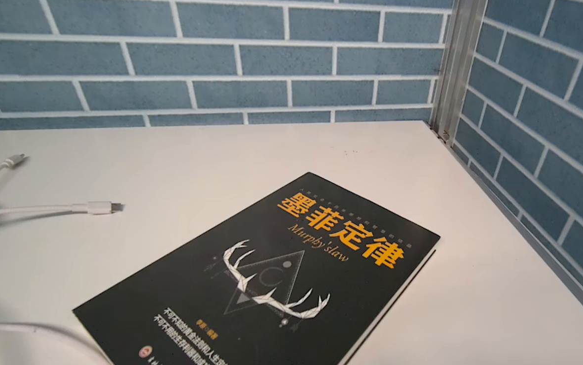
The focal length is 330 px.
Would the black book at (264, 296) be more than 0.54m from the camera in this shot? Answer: No.
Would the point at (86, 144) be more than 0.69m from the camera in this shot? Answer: No.
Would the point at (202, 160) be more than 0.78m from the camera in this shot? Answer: No.
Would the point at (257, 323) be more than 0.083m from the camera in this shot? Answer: Yes.
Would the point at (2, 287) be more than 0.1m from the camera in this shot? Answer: Yes.
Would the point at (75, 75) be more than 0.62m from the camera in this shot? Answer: No.
